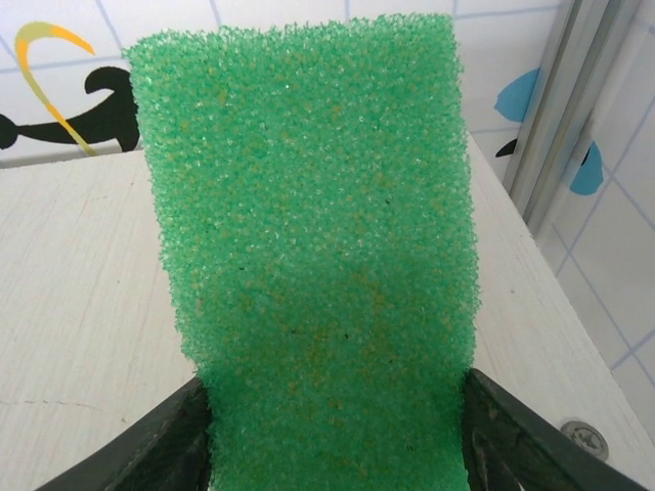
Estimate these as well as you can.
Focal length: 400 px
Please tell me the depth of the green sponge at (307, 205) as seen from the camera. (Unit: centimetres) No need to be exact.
~8cm
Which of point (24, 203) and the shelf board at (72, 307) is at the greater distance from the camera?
point (24, 203)
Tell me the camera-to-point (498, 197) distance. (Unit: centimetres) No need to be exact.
~18cm
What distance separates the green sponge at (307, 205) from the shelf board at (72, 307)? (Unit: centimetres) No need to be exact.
~13cm
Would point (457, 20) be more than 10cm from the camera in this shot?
yep
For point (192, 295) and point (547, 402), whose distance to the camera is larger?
point (547, 402)
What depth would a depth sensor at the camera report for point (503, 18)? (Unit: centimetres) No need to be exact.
~27cm
